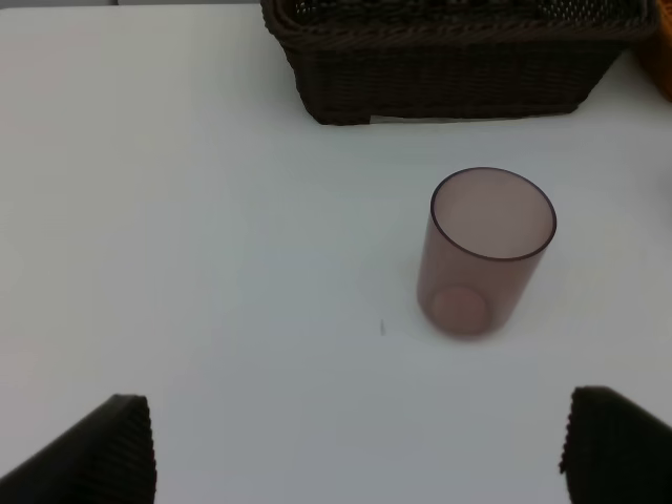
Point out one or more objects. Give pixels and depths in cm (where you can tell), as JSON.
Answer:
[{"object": "mauve cup", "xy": [484, 253]}, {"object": "dark brown basket", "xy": [453, 79], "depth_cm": 49.5}]

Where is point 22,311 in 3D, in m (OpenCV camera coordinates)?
(-0.202, 0.035, 0.408)

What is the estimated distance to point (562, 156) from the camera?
51.9cm

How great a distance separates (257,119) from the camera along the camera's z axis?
1.741 feet

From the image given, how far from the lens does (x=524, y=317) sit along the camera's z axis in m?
0.42

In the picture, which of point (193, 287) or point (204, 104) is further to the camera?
point (204, 104)

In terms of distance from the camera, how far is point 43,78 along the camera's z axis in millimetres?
548

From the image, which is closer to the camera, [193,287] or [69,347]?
[69,347]

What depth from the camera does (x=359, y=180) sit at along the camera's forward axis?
1.621 ft

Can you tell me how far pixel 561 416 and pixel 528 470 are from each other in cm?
4.1

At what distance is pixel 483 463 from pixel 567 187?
0.783 feet

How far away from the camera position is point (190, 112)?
1.742 feet

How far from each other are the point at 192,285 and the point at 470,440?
0.20 m

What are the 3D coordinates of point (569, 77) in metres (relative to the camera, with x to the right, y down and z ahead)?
(0.179, -0.141, 0.504)

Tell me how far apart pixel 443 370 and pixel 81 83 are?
388mm

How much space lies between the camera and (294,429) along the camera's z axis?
0.37 metres

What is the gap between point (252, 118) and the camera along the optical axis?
531 millimetres

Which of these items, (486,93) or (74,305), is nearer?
(74,305)
